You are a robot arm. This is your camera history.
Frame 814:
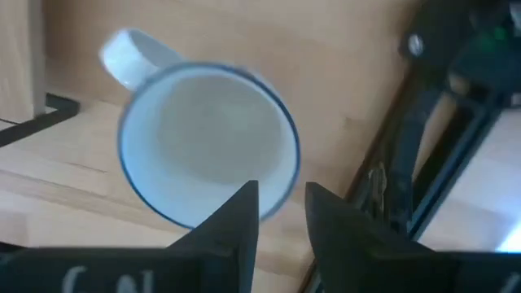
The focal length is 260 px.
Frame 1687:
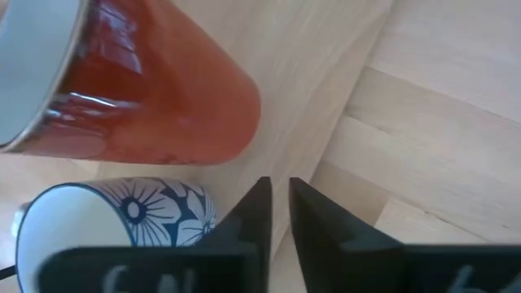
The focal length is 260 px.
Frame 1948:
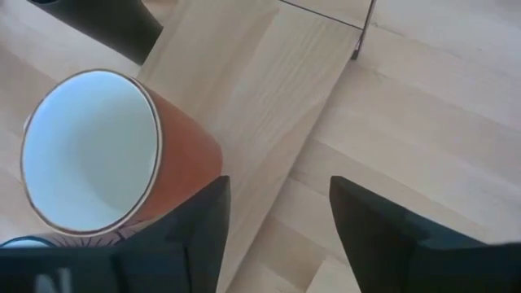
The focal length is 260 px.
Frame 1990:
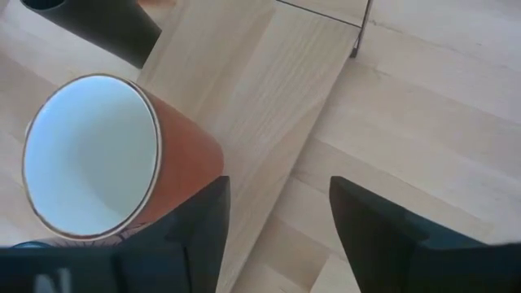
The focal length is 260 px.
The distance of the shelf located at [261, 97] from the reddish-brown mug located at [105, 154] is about 15 cm.
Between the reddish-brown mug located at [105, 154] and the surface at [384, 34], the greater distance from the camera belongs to the surface at [384, 34].
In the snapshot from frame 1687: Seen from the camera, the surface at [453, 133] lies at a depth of 22 cm.
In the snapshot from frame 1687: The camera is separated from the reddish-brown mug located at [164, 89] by 11 cm.
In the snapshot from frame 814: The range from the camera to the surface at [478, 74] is 18 cm.
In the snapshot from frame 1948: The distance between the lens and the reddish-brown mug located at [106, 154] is 15 cm.
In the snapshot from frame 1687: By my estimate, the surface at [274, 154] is 22 cm from the camera.
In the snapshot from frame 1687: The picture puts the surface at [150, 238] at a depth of 14 cm.
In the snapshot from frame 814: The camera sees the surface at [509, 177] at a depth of 24 cm.
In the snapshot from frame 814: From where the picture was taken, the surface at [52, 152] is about 24 cm away.
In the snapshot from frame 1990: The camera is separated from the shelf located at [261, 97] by 26 cm.
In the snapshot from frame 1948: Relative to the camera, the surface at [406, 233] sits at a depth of 6 cm.
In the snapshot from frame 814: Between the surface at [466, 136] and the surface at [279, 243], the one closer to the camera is the surface at [466, 136].
